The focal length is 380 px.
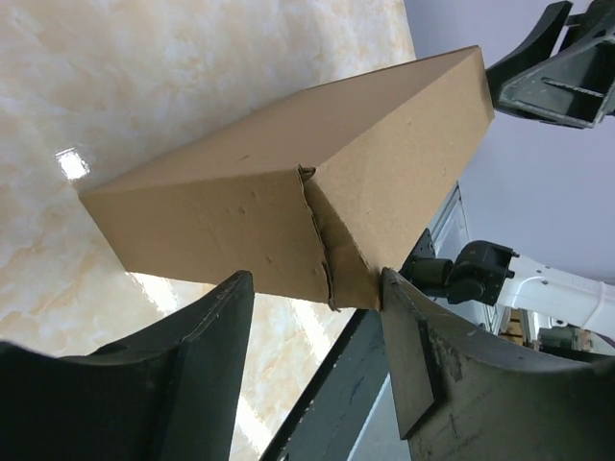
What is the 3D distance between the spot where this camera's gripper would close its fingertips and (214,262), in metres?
0.062

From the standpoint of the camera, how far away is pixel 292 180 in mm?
127

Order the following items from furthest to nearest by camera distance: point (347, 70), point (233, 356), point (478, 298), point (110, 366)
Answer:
point (478, 298)
point (347, 70)
point (233, 356)
point (110, 366)

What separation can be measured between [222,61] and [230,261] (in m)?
0.221

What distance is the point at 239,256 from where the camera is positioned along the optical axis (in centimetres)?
17.0

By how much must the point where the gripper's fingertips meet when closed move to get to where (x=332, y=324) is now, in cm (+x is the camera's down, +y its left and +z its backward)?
(9.4, -2.4, -30.9)

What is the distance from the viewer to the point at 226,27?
0.326m

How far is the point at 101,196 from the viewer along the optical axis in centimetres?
21.8

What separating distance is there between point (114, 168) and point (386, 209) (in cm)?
19.4

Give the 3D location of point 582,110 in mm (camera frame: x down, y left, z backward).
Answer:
(-96, -216, -296)

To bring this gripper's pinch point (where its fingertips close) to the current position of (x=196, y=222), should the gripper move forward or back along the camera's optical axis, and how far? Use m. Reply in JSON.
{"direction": "forward", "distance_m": 0.025}

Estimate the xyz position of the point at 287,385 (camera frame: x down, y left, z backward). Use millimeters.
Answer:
(163, 26, -394)

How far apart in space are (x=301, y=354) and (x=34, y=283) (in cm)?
26.7

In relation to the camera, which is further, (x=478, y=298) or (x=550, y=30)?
(x=478, y=298)

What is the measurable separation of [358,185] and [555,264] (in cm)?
85.5

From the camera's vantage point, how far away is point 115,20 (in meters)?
0.252

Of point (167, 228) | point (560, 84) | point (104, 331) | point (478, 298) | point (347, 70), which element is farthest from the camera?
point (478, 298)

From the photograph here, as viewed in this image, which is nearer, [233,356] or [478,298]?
[233,356]

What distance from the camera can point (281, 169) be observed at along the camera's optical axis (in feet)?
0.425

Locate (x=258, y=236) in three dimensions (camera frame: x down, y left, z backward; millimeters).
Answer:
(2, 22, -154)

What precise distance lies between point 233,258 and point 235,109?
204 mm

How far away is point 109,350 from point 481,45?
2.458 feet

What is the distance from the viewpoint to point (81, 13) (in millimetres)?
236

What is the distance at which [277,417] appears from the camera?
381 millimetres

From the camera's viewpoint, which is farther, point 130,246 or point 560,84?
point 560,84

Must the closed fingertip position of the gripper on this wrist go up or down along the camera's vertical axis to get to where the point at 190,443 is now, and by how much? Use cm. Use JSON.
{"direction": "down", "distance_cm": 2.7}

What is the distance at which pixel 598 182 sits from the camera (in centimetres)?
68.3
